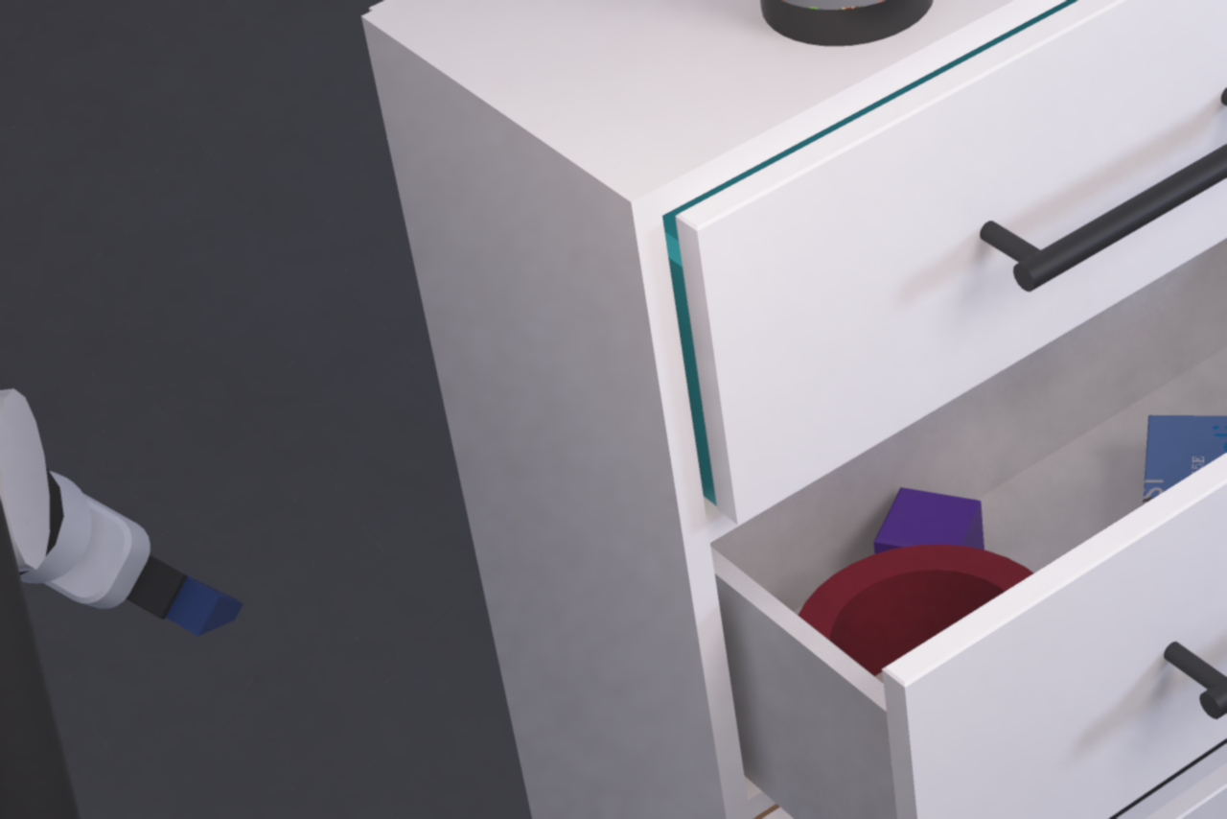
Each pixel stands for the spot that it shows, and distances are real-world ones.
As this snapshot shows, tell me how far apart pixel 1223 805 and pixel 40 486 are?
544 mm

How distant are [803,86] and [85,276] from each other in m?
1.10

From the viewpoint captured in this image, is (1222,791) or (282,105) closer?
(1222,791)

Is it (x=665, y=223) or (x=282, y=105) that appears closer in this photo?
(x=665, y=223)

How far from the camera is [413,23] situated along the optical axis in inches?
42.59

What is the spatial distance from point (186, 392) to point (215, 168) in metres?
0.26

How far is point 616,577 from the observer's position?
1.14 m

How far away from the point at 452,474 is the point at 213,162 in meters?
0.41

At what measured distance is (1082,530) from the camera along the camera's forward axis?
1253 mm

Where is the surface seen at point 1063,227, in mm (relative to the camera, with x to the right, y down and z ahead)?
(164, -66, 1096)

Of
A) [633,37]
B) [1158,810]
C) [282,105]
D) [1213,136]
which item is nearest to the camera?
[633,37]

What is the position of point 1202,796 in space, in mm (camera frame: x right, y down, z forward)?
(264, 173, 1345)

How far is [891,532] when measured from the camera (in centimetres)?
121.5

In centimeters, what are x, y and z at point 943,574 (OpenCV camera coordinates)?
(12.9, 6.5, 117.6)

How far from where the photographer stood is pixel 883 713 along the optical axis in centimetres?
104.2

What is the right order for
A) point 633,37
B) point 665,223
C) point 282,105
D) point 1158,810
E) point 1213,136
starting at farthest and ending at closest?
point 282,105, point 1158,810, point 665,223, point 1213,136, point 633,37

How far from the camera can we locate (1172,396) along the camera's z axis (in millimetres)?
1312

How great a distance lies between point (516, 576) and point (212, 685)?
51.4 centimetres

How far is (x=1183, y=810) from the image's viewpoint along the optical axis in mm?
1339

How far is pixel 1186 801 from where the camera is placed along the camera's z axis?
4.408ft

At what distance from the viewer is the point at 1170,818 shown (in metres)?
1.34

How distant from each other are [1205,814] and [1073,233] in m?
0.40

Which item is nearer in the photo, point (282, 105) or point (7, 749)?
point (7, 749)
